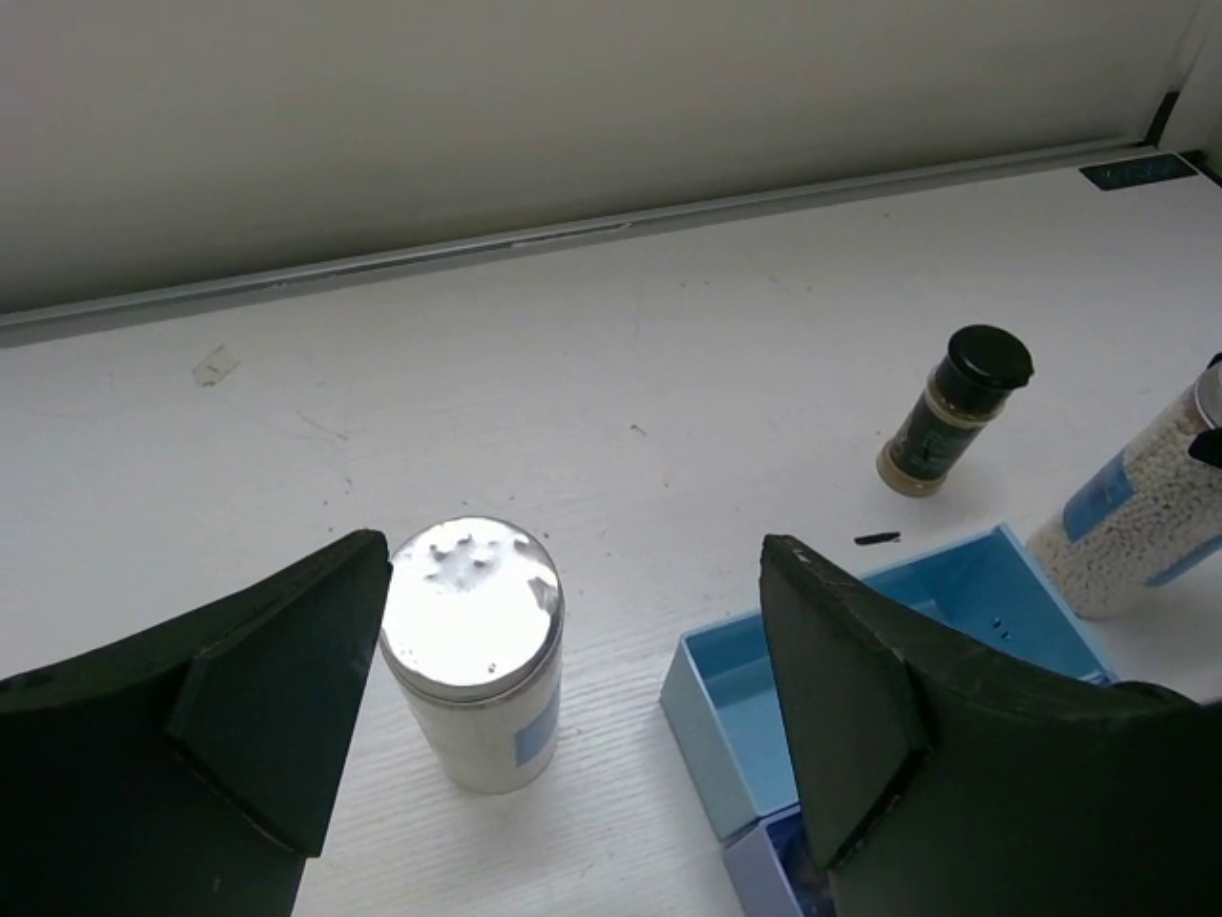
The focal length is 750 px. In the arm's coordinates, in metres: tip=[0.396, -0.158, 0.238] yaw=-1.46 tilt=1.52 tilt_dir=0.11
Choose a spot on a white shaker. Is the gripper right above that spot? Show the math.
White shaker: at (472, 658)
Going straight down, the gripper lands at: (542, 807)
Offset right in the image ≈ -0.024 m
Offset up in the image ≈ 0.010 m
Image right, in the arm's axes = (cos(yaw), sin(yaw)) = (cos(-1.46), sin(-1.46)) = (0.111, -0.994)
Image up, in the arm's axes = (-sin(yaw), cos(yaw)) = (0.994, 0.111)
Move = offset right × image right + offset up × image up = -0.024 × (0.111, -0.994) + 0.010 × (0.994, 0.111) = (0.007, 0.025) m
Target = tip + move = (0.396, -0.158) + (0.007, 0.025) = (0.403, -0.133) m
Length of the move = √(0.007² + 0.025²) = 0.026 m
Lined up (within 0.02 m)? 0.026 ≥ 0.02, so no
